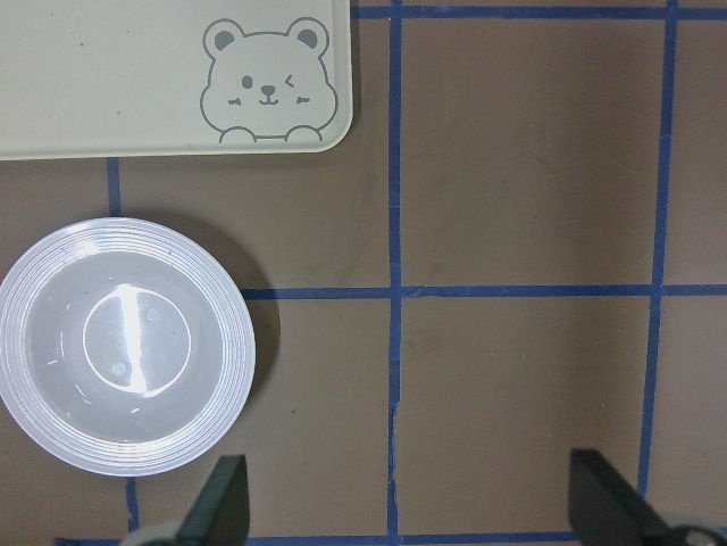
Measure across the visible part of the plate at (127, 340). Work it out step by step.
Real size ≈ 22.3 cm
Edge pixels: (127, 218), (127, 474)
Size in the image = 474 - 218 = 256 px
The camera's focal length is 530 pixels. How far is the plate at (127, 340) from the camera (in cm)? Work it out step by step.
Distance = focal length × real size / size in the image = 530 × 22.3 / 256 = 46.2 cm
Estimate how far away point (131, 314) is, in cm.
46.4
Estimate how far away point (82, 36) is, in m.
0.436
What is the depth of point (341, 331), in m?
0.478
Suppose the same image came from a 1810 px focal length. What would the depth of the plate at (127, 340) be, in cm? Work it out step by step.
Distance = focal length × real size / size in the image = 1810 × 22.3 / 256 = 157.7 cm
